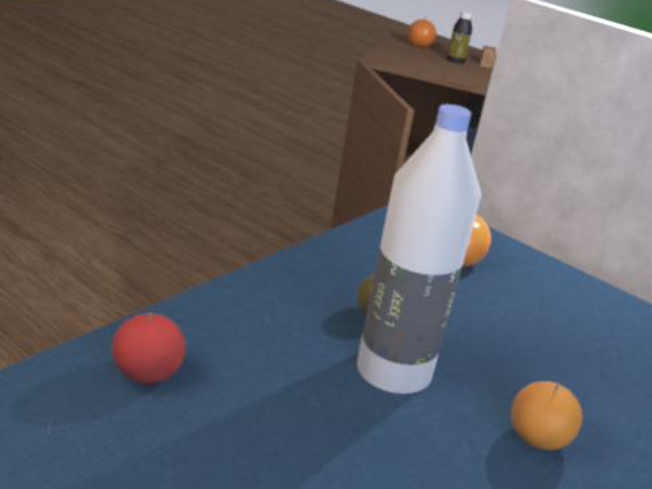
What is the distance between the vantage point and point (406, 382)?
825 mm

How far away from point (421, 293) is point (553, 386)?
0.168 m

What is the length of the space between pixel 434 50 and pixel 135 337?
1.451 meters

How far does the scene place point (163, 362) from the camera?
76.2cm

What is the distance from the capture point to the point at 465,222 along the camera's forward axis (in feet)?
2.428

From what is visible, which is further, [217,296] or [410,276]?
[217,296]

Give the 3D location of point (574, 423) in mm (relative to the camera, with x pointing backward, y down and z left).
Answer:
(-753, 180, -250)

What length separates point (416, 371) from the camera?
821 mm

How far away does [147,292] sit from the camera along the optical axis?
239.5 cm

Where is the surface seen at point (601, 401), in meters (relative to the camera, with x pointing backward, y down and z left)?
(-0.869, 0.182, -0.320)

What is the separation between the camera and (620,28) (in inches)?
46.67

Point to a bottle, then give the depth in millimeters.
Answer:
[420,258], 750 millimeters

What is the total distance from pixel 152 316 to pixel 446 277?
30.3cm

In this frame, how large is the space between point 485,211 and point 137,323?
0.844 m

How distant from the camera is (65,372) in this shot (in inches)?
31.12

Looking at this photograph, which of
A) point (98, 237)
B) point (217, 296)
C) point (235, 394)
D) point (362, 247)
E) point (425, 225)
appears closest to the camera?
point (425, 225)

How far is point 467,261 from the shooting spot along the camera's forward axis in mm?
1068

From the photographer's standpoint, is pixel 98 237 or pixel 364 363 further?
pixel 98 237
